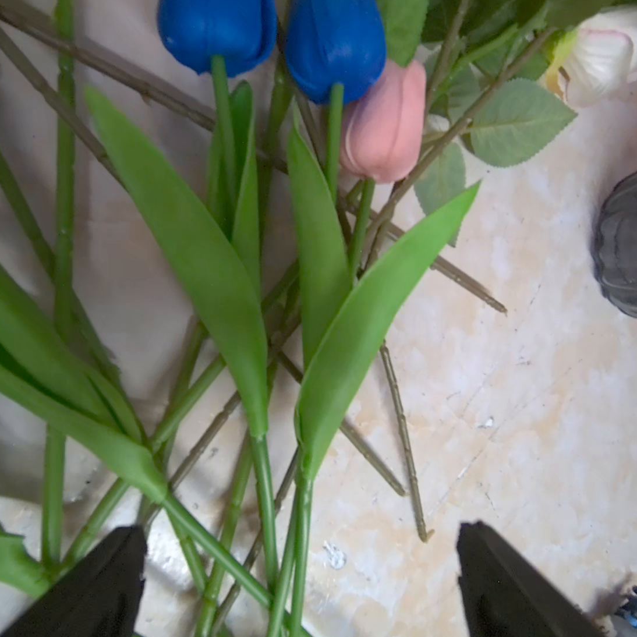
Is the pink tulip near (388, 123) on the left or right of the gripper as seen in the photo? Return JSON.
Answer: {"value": "right"}
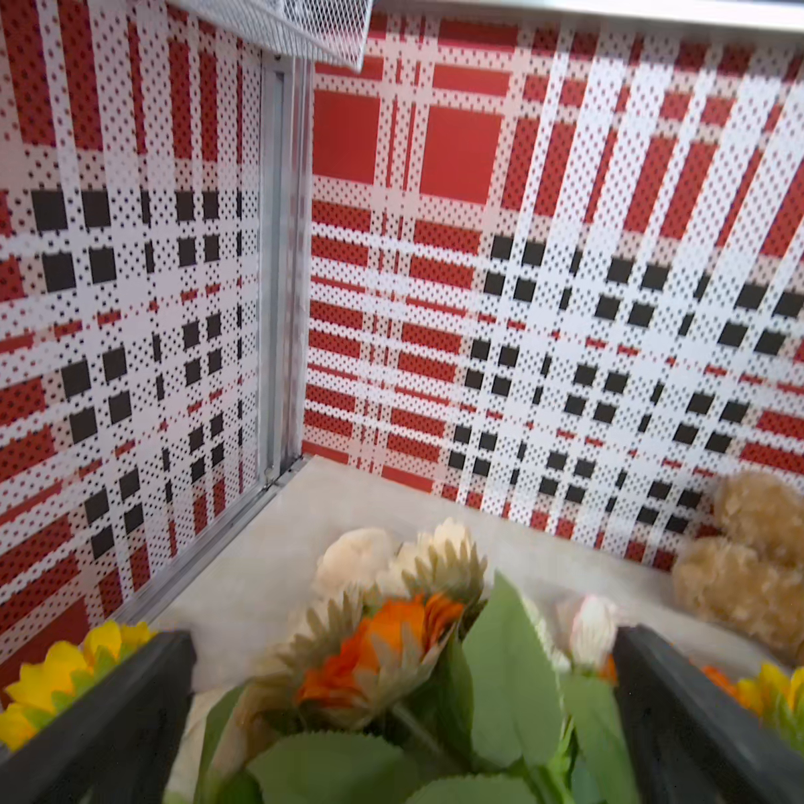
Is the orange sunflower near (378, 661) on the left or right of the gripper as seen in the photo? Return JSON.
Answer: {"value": "left"}
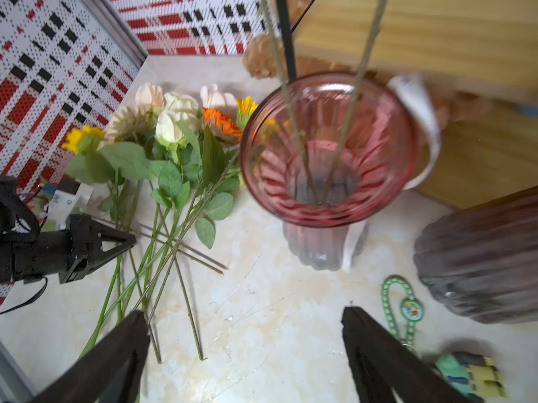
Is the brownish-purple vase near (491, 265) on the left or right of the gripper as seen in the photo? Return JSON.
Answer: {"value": "right"}
